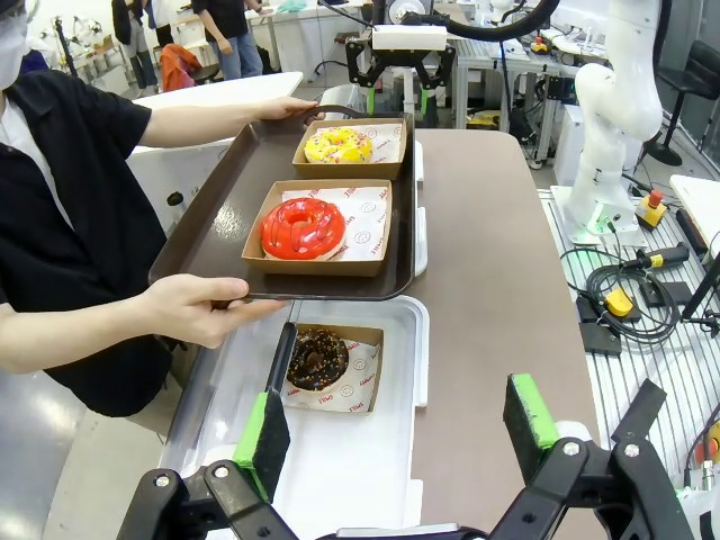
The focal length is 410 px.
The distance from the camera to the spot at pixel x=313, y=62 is 3.7 meters.
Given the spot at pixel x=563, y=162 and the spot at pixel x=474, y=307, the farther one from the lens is the spot at pixel x=563, y=162.
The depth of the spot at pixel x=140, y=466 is 1.3 meters.
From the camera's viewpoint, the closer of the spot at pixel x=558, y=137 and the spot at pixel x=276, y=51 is the spot at pixel x=558, y=137.
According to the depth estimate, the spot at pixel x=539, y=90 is 2.1 meters from the camera.
